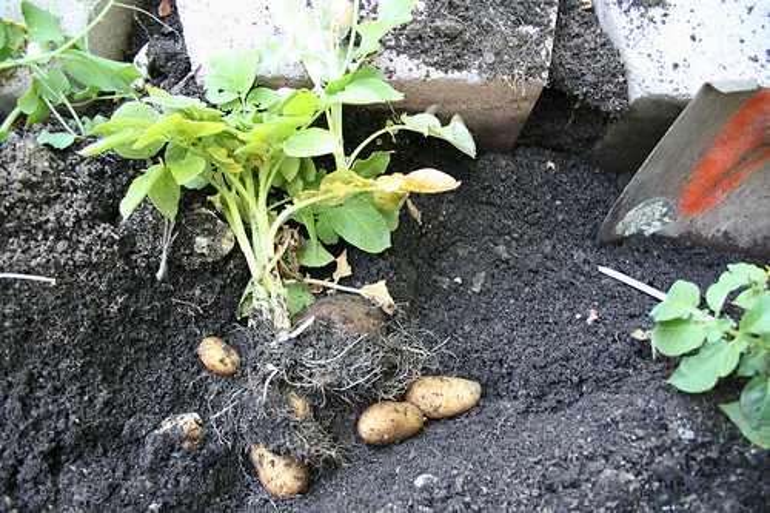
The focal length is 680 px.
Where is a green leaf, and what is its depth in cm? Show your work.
Position in the image: (100, 71)
Opposite edges: (62, 59), (140, 77)
Span in the image = √((140 - 62)² + (77 - 59)²) = 80 px
Actual span ≈ 8.0 cm
Distance from the camera = focal length · actual span / span in the image = 680 · 8.0 / 80 = 68.0 cm
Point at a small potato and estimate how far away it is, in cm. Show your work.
Position in the image: (442, 396)
Opposite edges: (404, 396), (479, 395)
Span in the image = √((479 - 404)² + (396 - 395)²) = 75 px
Actual span ≈ 7.5 cm
Distance from the camera = focal length · actual span / span in the image = 680 · 7.5 / 75 = 68.0 cm
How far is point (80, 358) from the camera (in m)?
0.632
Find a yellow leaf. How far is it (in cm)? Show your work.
Position in the image: (428, 181)
Opposite edges: (404, 181), (461, 182)
Span in the image = √((461 - 404)² + (182 - 181)²) = 57 px
Actual span ≈ 5.4 cm
Distance from the camera = focal length · actual span / span in the image = 680 · 5.4 / 57 = 64.4 cm
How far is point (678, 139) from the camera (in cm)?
71.3
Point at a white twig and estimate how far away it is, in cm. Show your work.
Position in the image: (633, 282)
Opposite edges: (599, 267), (666, 298)
Span in the image = √((666 - 599)² + (298 - 267)²) = 74 px
Actual span ≈ 7.7 cm
Distance from the camera = focal length · actual span / span in the image = 680 · 7.7 / 74 = 70.8 cm
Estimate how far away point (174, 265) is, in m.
0.688
